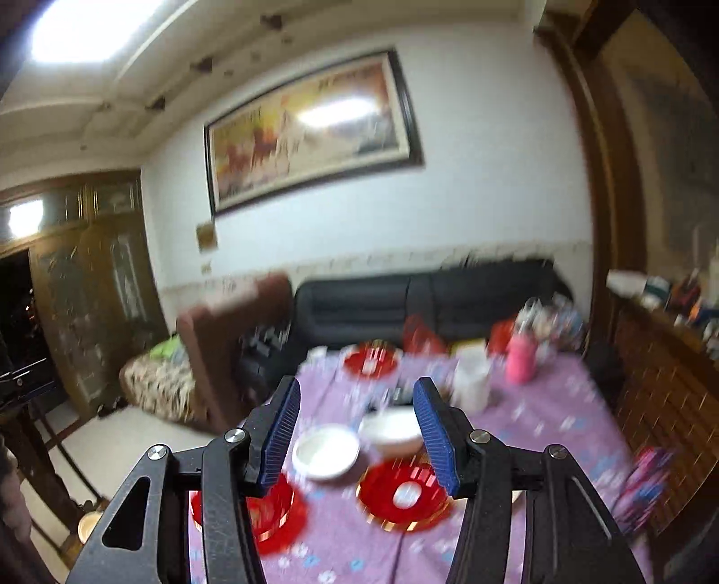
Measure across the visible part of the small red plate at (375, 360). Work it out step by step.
True size ≈ 17.9 cm
Edges: (343, 360), (398, 360)
Apparent size = 398 − 343 = 55 px
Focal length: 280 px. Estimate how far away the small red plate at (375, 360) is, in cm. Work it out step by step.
Distance = focal length × true size / apparent size = 280 × 17.9 / 55 = 91.1 cm
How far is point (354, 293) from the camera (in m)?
1.79
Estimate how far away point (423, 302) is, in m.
1.60
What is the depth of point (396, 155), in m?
1.62
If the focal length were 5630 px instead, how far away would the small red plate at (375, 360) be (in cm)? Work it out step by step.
Distance = focal length × true size / apparent size = 5630 × 17.9 / 55 = 1832.3 cm
